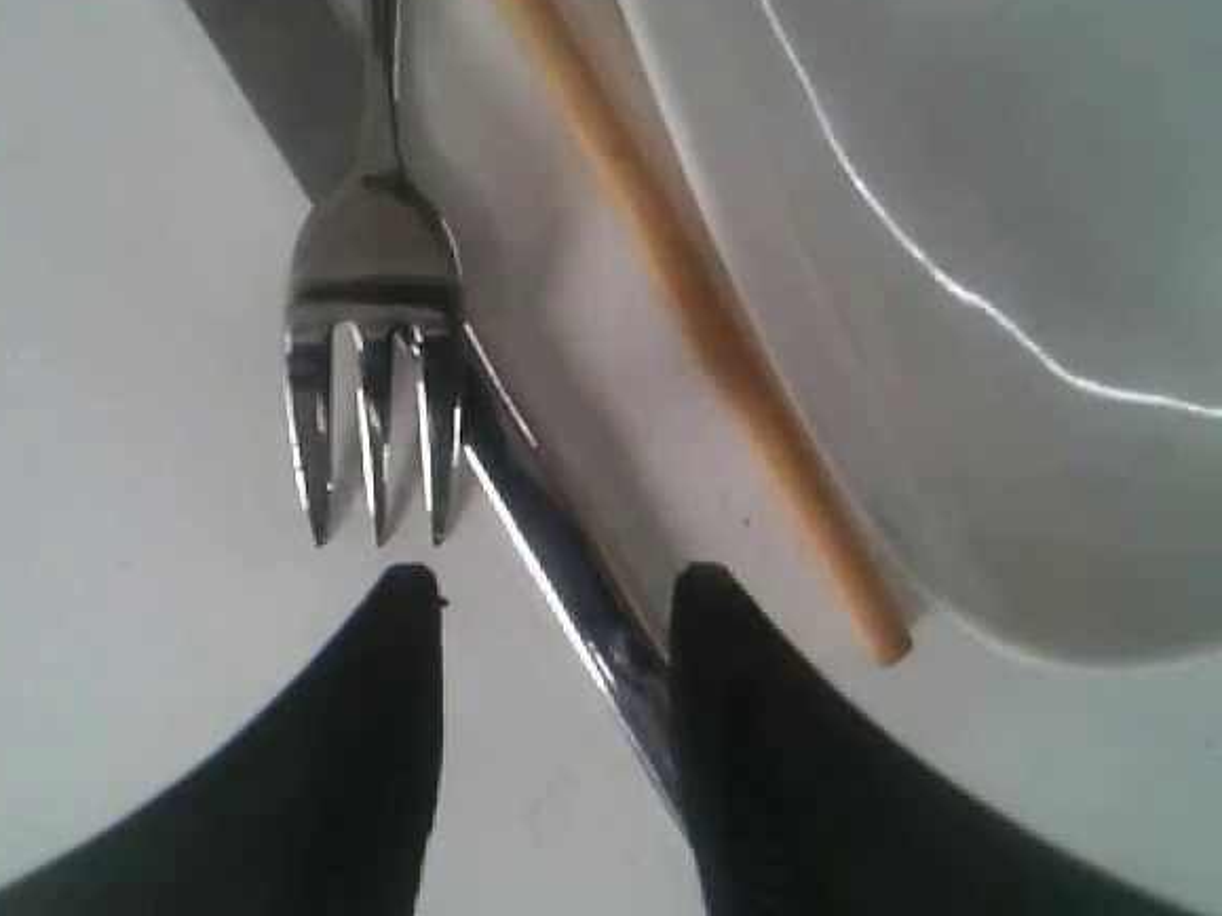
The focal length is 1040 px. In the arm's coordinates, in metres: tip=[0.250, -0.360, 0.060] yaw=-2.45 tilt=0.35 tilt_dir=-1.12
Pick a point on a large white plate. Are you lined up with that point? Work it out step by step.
Large white plate: pixel (969, 199)
Where the gripper would land: (537, 580)
Offset right in the picture ≈ 0.064 m
Offset up in the picture ≈ 0.055 m
Picture right, in the arm's axes = (cos(yaw), sin(yaw)) = (cos(-2.45), sin(-2.45)) = (-0.770, -0.638)
Picture up, in the arm's axes = (-sin(yaw), cos(yaw)) = (0.638, -0.770)
Move = offset right × picture right + offset up × picture up = 0.064 × (-0.770, -0.638) + 0.055 × (0.638, -0.770) = (-0.014, -0.083) m
New position = tip + move = (0.250, -0.360) + (-0.014, -0.083) = (0.236, -0.443) m
Distance to move = √((-0.014)² + (-0.083)²) = 0.084 m
Lined up (within 0.02 m)? 0.084 ≥ 0.02, so no
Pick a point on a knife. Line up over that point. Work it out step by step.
Knife: pixel (543, 505)
Where the gripper would land: (537, 580)
Offset right in the picture ≈ 0.001 m
Offset up in the picture ≈ 0.011 m
Picture right, in the arm's axes = (cos(yaw), sin(yaw)) = (cos(-2.45), sin(-2.45)) = (-0.770, -0.638)
Picture up, in the arm's axes = (-sin(yaw), cos(yaw)) = (0.638, -0.770)
Move = offset right × picture right + offset up × picture up = 0.001 × (-0.770, -0.638) + 0.011 × (0.638, -0.770) = (0.006, -0.009) m
New position = tip + move = (0.250, -0.360) + (0.006, -0.009) = (0.256, -0.369) m
Distance to move = √(0.006² + (-0.009)²) = 0.011 m
Lined up before moving (within 0.02 m)? 0.011 < 0.02, so yes
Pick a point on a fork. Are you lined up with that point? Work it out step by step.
Fork: pixel (374, 307)
Where the gripper would land: (537, 580)
Offset right in the picture ≈ -0.022 m
Offset up in the picture ≈ 0.039 m
Picture right, in the arm's axes = (cos(yaw), sin(yaw)) = (cos(-2.45), sin(-2.45)) = (-0.770, -0.638)
Picture up, in the arm's axes = (-sin(yaw), cos(yaw)) = (0.638, -0.770)
Move = offset right × picture right + offset up × picture up = -0.022 × (-0.770, -0.638) + 0.039 × (0.638, -0.770) = (0.042, -0.016) m
New position = tip + move = (0.250, -0.360) + (0.042, -0.016) = (0.292, -0.376) m
Distance to move = √(0.042² + (-0.016)²) = 0.045 m
Lined up (within 0.02 m)? 0.045 ≥ 0.02, so no
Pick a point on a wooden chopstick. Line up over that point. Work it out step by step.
Wooden chopstick: pixel (684, 273)
Where the gripper would land: (537, 580)
Offset right in the picture ≈ 0.021 m
Offset up in the picture ≈ 0.045 m
Picture right, in the arm's axes = (cos(yaw), sin(yaw)) = (cos(-2.45), sin(-2.45)) = (-0.770, -0.638)
Picture up, in the arm's axes = (-sin(yaw), cos(yaw)) = (0.638, -0.770)
Move = offset right × picture right + offset up × picture up = 0.021 × (-0.770, -0.638) + 0.045 × (0.638, -0.770) = (0.013, -0.048) m
New position = tip + move = (0.250, -0.360) + (0.013, -0.048) = (0.263, -0.408) m
Distance to move = √(0.013² + (-0.048)²) = 0.050 m
Lined up before moving (within 0.02 m)? 0.050 ≥ 0.02, so no
